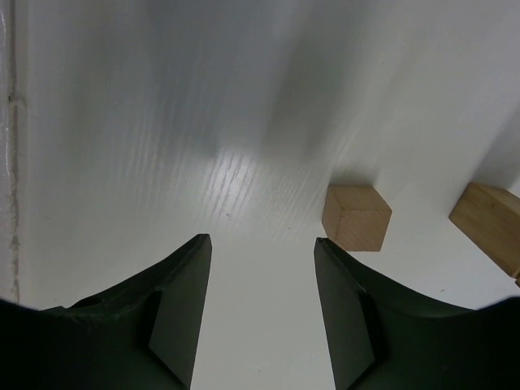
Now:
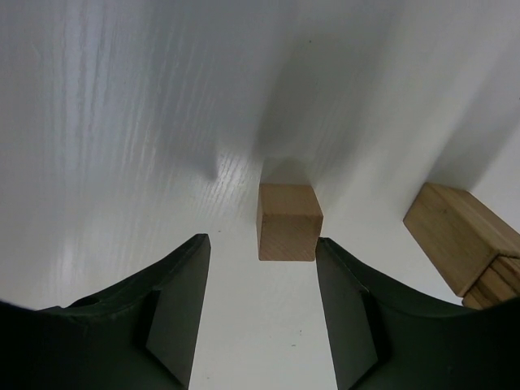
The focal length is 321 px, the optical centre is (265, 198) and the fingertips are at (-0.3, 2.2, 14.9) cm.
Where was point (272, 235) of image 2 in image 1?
[348, 227]
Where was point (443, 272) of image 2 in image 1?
[494, 257]
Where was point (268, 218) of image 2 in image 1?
[346, 212]
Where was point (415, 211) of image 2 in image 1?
[461, 208]
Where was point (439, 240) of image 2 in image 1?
[489, 231]
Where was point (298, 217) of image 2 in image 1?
[371, 211]
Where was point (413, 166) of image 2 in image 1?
[460, 168]
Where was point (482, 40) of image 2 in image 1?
out of view
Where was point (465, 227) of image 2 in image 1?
[515, 218]
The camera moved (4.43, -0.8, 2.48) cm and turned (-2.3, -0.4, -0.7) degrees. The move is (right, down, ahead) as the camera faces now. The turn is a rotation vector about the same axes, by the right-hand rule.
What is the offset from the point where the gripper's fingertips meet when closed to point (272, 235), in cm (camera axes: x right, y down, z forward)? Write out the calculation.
Same point in image 1: (348, 227)
Lens distortion: small
With the camera's turn undone = (348, 227) rotated by (2.3, 0.4, 0.7) degrees = (350, 215)
Disparity in x = 350 − 272 = 78 px
Pixels from centre = 350 − 265 = 85 px
Depth = (focal length × move right − pixels from centre × move ahead) ÷ disparity = (321 × 4.43 − 85 × 2.48) ÷ 78 = (1422.03 − 210.8) ÷ 78 = 1211.23 ÷ 78 = 15.5 cm
Right of the camera = (x − centre x) × depth ÷ focal length = (272 − 265) × 15.5 ÷ 321 = 0.3 cm
Down from the camera = (y − centre y) × depth ÷ focal length = (235 − 198) × 15.5 ÷ 321 = 1.8 cm
Offset = (right, down, depth) − fingertips = (0.3, 1.8, 15.5) − (-0.3, 2.2, 14.9) = (0.6, -0.4, 0.6) cm
Would closing now pinch that exact spot? maybe
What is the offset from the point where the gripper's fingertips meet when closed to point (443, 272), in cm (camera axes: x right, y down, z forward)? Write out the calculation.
Same point in image 1: (494, 257)
Lens distortion: small
With the camera's turn undone = (494, 257) rotated by (2.3, 0.4, 0.7) degrees = (495, 247)
Disparity in x = 495 − 443 = 52 px
Pixels from centre = 495 − 265 = 230 px
Depth = (focal length × move right − pixels from centre × move ahead) ÷ disparity = (321 × 4.43 − 230 × 2.48) ÷ 52 = (1422.03 − 570.4) ÷ 52 = 851.63 ÷ 52 = 16.4 cm
Right of the camera = (x − centre x) × depth ÷ focal length = (443 − 265) × 16.4 ÷ 321 = 9.1 cm
Down from the camera = (y − centre y) × depth ÷ focal length = (272 − 198) × 16.4 ÷ 321 = 3.8 cm
Offset = (right, down, depth) − fingertips = (9.1, 3.8, 16.4) − (-0.3, 2.2, 14.9) = (9.4, 1.6, 1.5) cm
Would closing now pinch that exact spot? no
